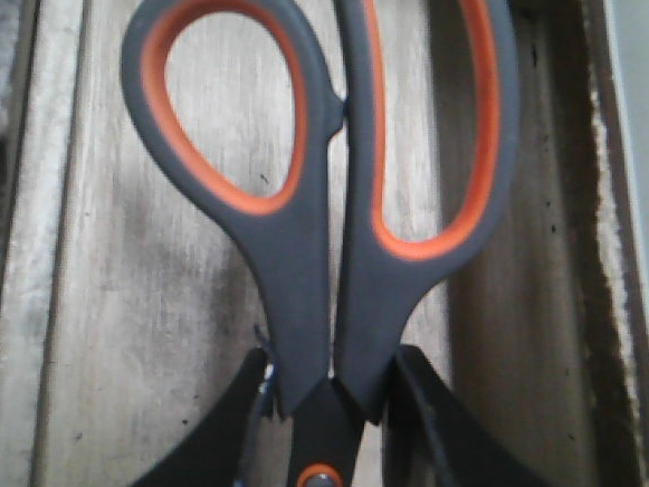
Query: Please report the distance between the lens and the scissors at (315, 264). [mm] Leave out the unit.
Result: 102
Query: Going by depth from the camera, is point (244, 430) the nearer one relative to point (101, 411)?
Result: Yes.
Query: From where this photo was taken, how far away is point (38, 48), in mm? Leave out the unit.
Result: 171
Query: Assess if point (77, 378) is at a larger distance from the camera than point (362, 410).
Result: Yes.
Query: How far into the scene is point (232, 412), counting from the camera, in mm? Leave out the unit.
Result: 88
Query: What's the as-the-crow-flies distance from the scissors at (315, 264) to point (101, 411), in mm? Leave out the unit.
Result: 95
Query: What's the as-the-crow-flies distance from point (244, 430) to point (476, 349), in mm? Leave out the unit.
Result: 161
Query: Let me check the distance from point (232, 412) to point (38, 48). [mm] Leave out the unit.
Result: 141
